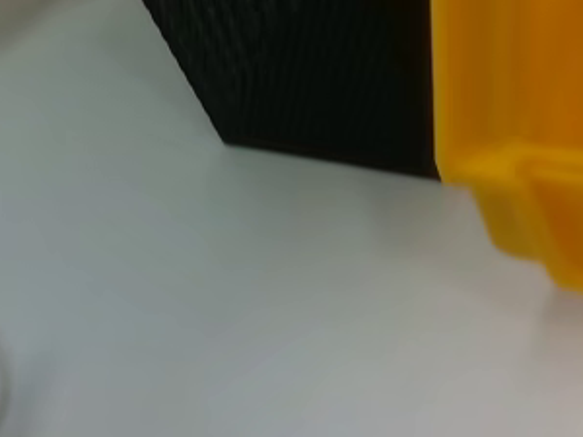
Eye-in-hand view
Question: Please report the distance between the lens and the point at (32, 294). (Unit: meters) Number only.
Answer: 0.324

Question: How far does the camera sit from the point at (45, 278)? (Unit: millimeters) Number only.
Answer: 326

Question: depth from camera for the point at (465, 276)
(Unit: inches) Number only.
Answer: 11.0

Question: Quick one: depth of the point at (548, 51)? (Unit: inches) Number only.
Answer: 8.7

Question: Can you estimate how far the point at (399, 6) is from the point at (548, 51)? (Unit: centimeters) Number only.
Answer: 4.9

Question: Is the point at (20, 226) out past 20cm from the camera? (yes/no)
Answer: yes

